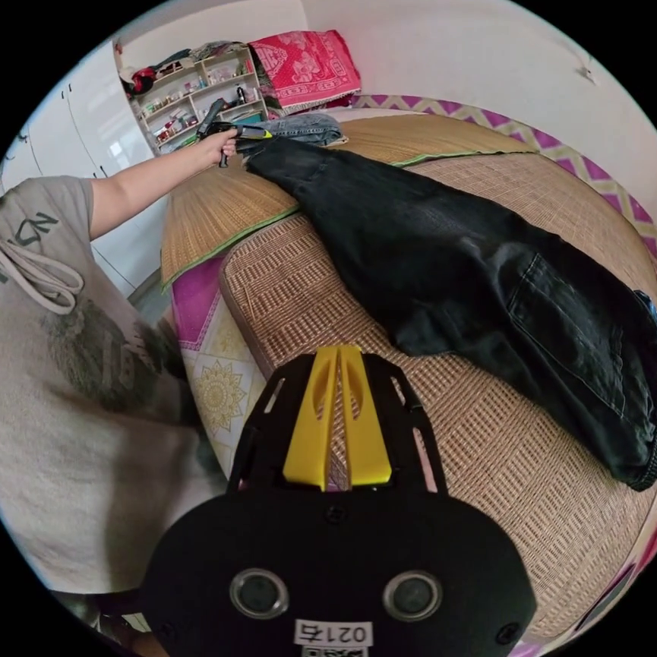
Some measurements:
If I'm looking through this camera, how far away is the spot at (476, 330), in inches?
About 9.5 in.
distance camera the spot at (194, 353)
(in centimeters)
36.4 cm.
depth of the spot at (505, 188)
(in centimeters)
About 49.9 cm.
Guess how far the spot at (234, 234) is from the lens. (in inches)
Its depth is about 19.9 in.
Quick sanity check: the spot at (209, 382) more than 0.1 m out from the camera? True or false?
true
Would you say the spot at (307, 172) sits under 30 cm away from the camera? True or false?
false
